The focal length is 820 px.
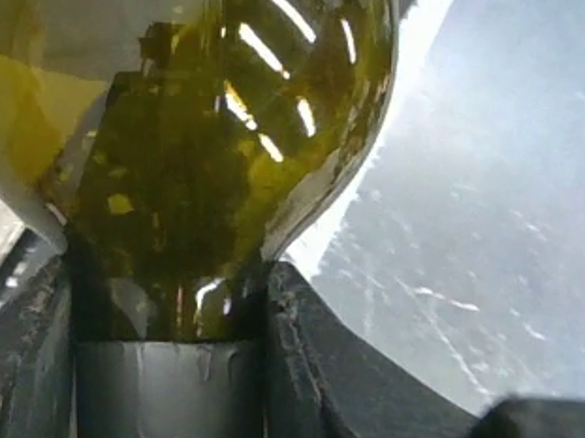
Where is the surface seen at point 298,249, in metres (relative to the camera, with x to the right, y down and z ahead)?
(0.001, 0.013, 0.376)

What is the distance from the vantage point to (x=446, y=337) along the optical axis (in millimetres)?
466

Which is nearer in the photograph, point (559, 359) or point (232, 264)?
point (232, 264)

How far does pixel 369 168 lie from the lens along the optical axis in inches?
16.09

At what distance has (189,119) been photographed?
104mm

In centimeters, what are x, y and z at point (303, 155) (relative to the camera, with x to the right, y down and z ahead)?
(0.1, -0.9, 11.4)

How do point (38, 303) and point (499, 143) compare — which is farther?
point (499, 143)

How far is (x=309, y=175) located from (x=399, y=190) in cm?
31.4

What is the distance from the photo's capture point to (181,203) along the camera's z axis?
0.108 metres

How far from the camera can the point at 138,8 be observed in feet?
0.329

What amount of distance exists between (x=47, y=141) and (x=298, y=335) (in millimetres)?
41

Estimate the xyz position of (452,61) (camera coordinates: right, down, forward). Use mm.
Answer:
(85, -86, 452)

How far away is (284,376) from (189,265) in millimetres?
23

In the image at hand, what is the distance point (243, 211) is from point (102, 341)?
2.7cm

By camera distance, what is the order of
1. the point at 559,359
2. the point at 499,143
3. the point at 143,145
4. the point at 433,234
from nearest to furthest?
the point at 143,145 < the point at 433,234 < the point at 499,143 < the point at 559,359

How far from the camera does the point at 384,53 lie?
12.4 centimetres

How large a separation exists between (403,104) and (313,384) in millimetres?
349

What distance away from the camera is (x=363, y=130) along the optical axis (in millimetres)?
125

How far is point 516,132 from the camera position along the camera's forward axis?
0.502 meters

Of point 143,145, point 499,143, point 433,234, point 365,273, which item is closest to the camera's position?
point 143,145

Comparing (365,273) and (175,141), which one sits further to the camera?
(365,273)

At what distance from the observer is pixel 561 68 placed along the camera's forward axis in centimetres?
53.4

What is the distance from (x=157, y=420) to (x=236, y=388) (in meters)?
0.012
